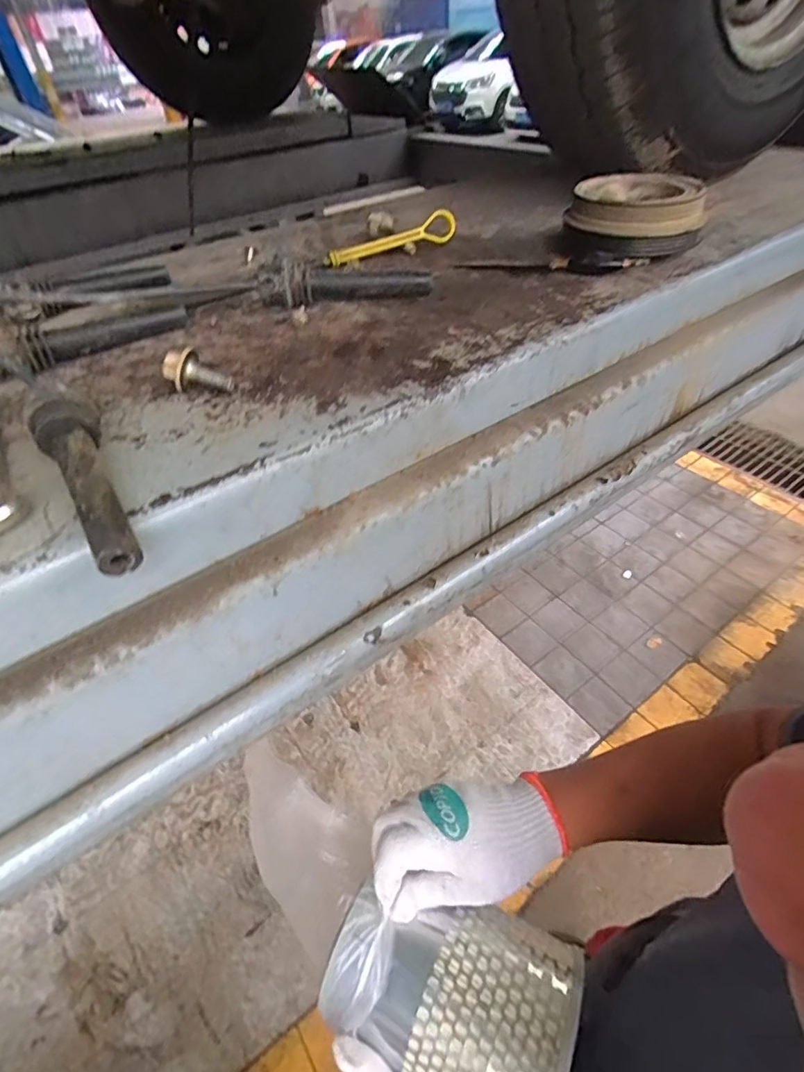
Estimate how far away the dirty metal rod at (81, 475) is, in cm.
26.5
